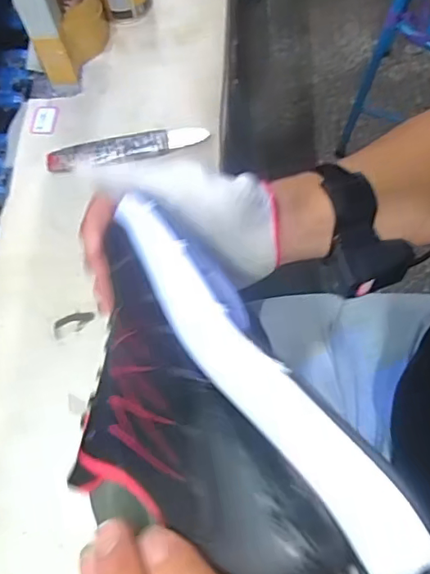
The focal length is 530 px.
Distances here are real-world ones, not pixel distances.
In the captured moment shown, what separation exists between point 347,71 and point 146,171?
47.40 inches

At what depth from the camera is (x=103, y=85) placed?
616 millimetres

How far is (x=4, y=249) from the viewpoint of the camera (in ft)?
1.80

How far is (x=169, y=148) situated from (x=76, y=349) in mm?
228

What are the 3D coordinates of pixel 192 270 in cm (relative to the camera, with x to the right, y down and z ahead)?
(-1.0, -0.7, 25.0)

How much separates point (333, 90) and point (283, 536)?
153.3 centimetres

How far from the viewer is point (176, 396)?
22.4cm

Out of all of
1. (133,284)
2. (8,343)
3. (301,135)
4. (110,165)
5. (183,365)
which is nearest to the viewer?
(183,365)

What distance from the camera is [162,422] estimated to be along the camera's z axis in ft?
0.74

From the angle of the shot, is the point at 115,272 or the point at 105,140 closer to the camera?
the point at 115,272

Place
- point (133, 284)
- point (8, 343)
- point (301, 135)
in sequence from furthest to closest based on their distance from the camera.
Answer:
point (301, 135), point (8, 343), point (133, 284)

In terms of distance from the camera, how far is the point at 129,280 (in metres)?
0.27

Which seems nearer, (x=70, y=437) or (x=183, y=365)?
(x=183, y=365)

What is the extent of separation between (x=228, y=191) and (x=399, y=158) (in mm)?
138

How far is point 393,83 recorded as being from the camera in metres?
1.55

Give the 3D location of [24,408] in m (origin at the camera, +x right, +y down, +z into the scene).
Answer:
(-0.165, 0.107, 0.465)

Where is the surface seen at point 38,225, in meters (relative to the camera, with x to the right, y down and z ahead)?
(-0.174, -0.059, 0.547)

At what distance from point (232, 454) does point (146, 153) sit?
0.42 metres

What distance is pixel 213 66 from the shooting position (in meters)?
0.61

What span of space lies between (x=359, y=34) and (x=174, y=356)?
1.64 meters

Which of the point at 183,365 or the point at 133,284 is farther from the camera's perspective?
the point at 133,284

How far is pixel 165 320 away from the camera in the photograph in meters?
0.25

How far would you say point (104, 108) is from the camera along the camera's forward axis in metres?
0.60
